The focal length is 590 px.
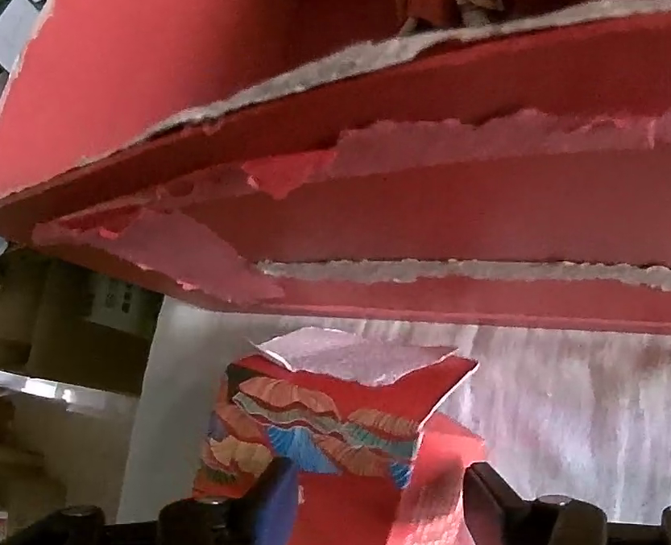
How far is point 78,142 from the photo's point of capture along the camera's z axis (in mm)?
221

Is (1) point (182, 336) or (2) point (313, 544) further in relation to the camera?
(1) point (182, 336)

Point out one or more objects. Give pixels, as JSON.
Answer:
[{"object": "large red cardboard box", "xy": [543, 222]}]

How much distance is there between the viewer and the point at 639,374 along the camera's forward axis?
0.468ft

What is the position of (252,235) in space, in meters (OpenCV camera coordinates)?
(-0.019, -0.008, 0.135)

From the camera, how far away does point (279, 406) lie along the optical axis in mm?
144

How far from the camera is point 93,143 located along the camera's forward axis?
0.744 feet

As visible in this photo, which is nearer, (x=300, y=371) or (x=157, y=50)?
(x=300, y=371)

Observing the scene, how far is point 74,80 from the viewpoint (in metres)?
0.217

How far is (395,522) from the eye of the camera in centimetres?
11.7

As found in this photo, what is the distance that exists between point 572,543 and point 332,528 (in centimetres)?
6.4

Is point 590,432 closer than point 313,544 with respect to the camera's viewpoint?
No

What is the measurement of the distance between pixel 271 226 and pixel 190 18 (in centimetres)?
18.1

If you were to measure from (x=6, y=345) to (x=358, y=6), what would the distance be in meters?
1.018

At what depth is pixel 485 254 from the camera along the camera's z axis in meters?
0.116

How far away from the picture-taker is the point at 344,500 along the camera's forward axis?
0.125 metres

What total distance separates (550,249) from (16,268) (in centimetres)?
104.8

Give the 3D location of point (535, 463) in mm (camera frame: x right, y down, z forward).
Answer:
(57, 54, 159)
